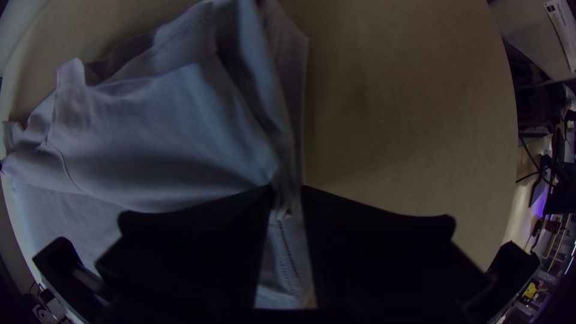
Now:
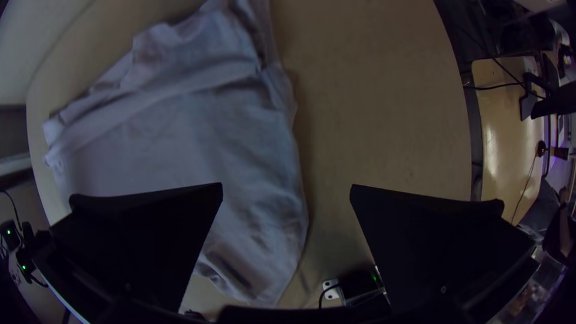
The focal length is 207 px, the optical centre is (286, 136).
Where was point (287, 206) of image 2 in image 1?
out of view
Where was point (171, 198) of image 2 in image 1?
on the gripper
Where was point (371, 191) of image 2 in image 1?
on the gripper
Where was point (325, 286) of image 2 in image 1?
out of view
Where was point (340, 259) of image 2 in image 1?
out of view
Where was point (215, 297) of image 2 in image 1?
out of view
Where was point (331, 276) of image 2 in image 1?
out of view
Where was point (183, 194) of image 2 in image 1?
on the gripper
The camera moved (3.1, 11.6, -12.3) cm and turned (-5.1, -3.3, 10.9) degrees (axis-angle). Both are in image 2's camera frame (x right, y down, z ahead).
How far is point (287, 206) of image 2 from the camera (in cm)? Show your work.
In image 1: out of view, so can't triangulate
Depth by eye ~ 26.1 cm
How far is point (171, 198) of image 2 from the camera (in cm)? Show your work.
In image 1: it moves with the camera, so can't triangulate
Depth by eye ~ 6.4 cm
